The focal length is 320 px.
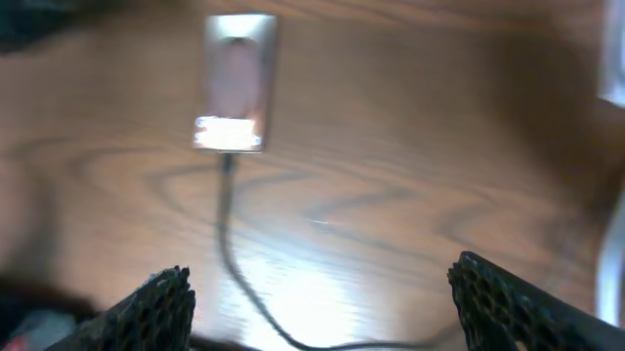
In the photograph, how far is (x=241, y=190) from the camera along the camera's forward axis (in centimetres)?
35.8

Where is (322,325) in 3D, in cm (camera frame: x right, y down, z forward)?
(1.4, 16.1, 33.5)

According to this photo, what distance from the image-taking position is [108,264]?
375 mm

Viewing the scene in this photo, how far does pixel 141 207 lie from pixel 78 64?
204 mm

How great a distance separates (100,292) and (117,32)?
1.050 ft

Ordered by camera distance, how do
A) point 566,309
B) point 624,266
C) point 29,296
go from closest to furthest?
point 566,309 < point 624,266 < point 29,296

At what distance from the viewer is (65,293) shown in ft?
1.249

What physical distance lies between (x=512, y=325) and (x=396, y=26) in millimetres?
343

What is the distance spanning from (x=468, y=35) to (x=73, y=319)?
1.753 ft

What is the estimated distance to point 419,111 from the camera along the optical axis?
33.7 cm

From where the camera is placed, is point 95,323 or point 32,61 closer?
point 95,323

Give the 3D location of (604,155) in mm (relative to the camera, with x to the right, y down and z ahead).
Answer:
(290, -18, 309)

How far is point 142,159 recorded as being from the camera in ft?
1.240

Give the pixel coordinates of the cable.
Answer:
[227,243]

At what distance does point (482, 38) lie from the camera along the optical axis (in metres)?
0.334

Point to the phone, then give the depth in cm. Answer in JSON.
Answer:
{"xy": [237, 83], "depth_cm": 36.2}

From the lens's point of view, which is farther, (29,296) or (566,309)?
(29,296)

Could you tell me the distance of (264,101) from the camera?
0.357m

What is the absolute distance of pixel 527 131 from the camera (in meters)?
0.321
